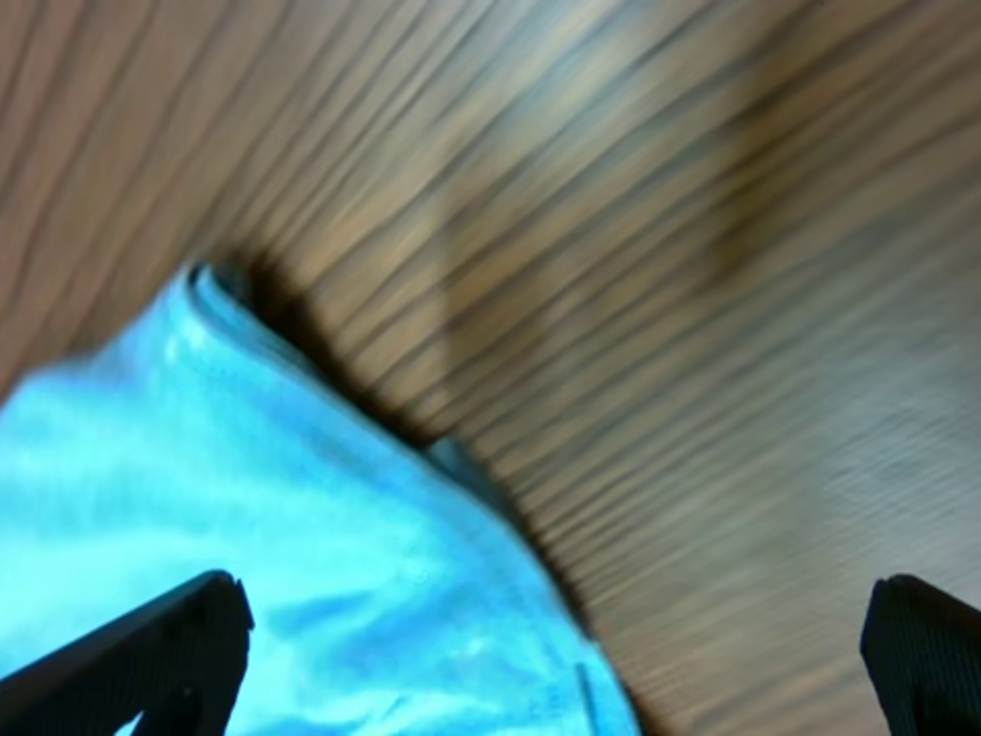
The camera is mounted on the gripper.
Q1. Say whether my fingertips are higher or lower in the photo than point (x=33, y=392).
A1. Lower

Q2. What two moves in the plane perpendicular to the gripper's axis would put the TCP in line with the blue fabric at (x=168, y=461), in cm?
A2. 10.2 cm to the left; 2.3 cm down

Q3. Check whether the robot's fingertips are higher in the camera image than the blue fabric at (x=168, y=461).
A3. No

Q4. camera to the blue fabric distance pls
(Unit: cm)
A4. Approx. 17.3 cm

